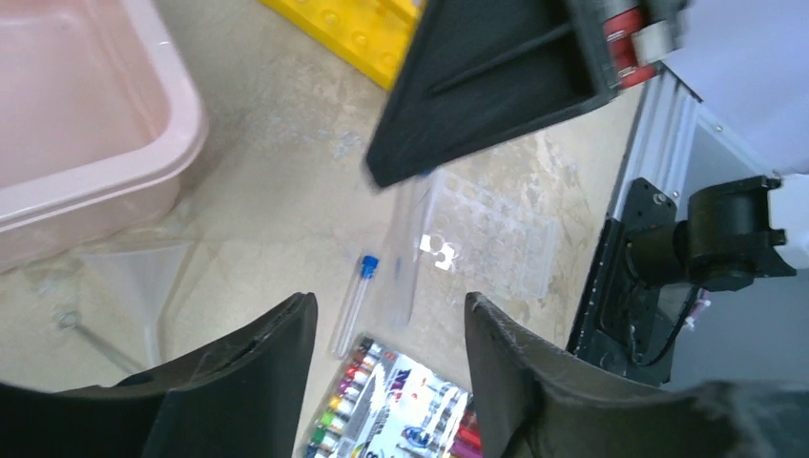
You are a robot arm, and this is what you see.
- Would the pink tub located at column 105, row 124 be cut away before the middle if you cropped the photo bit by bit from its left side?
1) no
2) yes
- 2
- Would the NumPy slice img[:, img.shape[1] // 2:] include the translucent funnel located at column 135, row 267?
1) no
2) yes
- 1
